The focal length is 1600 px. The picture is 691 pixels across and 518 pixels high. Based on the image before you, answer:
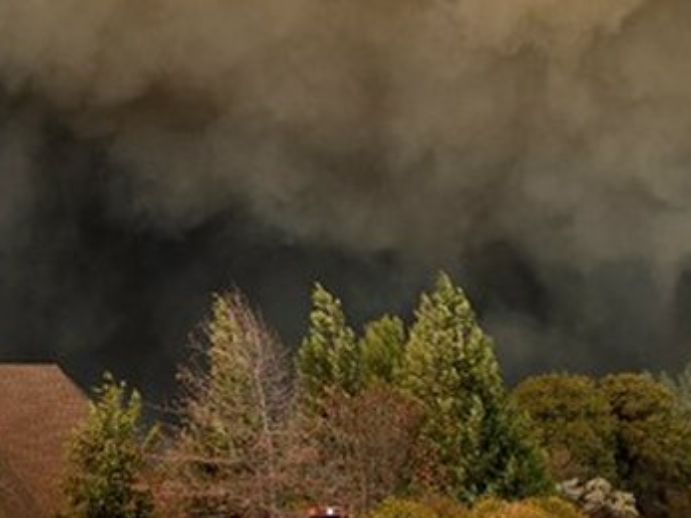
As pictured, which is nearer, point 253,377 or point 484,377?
point 253,377

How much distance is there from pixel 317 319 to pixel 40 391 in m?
13.4

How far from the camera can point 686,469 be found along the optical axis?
79.9 meters

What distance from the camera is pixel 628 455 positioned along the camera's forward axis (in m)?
78.5

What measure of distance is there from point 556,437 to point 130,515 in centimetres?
3961

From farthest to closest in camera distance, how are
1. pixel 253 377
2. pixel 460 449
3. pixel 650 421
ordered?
pixel 650 421 > pixel 460 449 > pixel 253 377

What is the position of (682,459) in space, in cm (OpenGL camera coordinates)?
(1616, -966, -7837)

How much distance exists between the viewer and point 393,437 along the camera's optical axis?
145 ft

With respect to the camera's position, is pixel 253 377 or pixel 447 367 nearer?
pixel 253 377

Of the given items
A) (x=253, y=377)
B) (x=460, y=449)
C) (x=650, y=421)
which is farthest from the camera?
(x=650, y=421)

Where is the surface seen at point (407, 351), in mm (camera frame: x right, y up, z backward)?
(2228, -3388, -58638)

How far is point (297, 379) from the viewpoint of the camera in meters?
43.1

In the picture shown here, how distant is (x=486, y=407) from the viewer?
57.6 m

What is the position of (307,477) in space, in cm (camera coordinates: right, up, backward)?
(-91, -519, -3799)

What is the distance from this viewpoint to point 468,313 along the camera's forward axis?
5877cm

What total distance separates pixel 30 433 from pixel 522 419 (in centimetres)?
1957

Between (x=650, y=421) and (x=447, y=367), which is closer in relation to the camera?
(x=447, y=367)

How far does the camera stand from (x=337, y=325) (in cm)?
6150

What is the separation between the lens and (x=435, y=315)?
58.7 m

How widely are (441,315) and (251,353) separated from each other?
19.9 meters

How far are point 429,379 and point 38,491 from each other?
16.2 meters

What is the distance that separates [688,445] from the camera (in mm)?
79285

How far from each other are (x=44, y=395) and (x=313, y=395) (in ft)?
28.8
